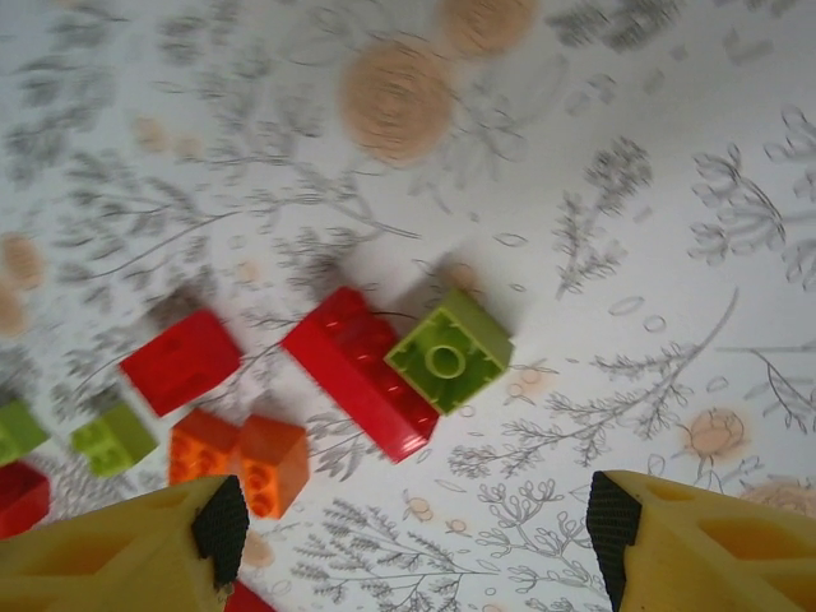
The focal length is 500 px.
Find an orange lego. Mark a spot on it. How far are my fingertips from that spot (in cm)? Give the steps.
Where the fingertips would meet: at (418, 495), depth ≈ 9.3 cm
Orange lego: at (273, 446), depth ≈ 22.4 cm
Ahead = object depth - fingertip depth = 22.4 - 9.3 = 13.1 cm
Right of the fingertips ≈ -6.4 cm
Down from the fingertips ≈ 2.8 cm
Total distance = √(ahead² + right² + down²) = √(13.1² + (-6.4)² + 2.8²) = 14.8 cm
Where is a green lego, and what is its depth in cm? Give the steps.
Pixel: (457, 351)
Edges: (417, 390), (490, 317)
Span in the image = √((490 - 417)² + (390 - 317)²) = 103 px
Actual span ≈ 3.7 cm
Depth = focal length · actual span / span in the image = 500 · 3.7 / 103 = 18.0 cm
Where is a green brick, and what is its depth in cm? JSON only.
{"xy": [21, 432], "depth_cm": 29.6}
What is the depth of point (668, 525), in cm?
6.8
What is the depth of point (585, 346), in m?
0.179
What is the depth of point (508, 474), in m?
0.211
